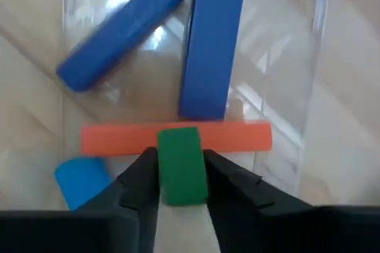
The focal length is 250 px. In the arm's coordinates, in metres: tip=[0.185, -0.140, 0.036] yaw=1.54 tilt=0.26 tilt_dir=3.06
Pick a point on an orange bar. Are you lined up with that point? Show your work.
Orange bar: at (235, 137)
Spot straight below the gripper: (182, 158)
Error right in the image ≈ 0.027 m
Error up in the image ≈ 0.007 m
Image right, in the arm's axes = (cos(yaw), sin(yaw)) = (cos(1.54), sin(1.54)) = (0.031, 1.000)
Image up, in the arm's axes = (-sin(yaw), cos(yaw)) = (-1.000, 0.031)
Move = error right * image right + error up * image up = 0.027 * (0.031, 1.000) + 0.007 * (-1.000, 0.031) = (-0.006, 0.027) m
Target = tip + move = (0.185, -0.140) + (-0.006, 0.027) = (0.179, -0.113) m
Length of the move = sqrt((-0.006)^2 + 0.027^2) = 0.028 m
Lined up (within 0.02 m)? 0.028 >= 0.02, so no
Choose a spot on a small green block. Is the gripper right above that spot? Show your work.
Small green block: at (181, 164)
Spot straight below the gripper: (182, 158)
Error right in the image ≈ -0.003 m
Error up in the image ≈ 0.005 m, ignoring height (the point only appears below the landing spot because of the viewpoint)
Image right, in the arm's axes = (cos(yaw), sin(yaw)) = (cos(1.54), sin(1.54)) = (0.031, 1.000)
Image up, in the arm's axes = (-sin(yaw), cos(yaw)) = (-1.000, 0.031)
Move = error right * image right + error up * image up = -0.003 * (0.031, 1.000) + 0.005 * (-1.000, 0.031) = (-0.005, -0.003) m
Target = tip + move = (0.185, -0.140) + (-0.005, -0.003) = (0.180, -0.143) m
Length of the move = sqrt((-0.005)^2 + (-0.003)^2) = 0.006 m
Lined up (within 0.02 m)? 0.006 < 0.02, so yes
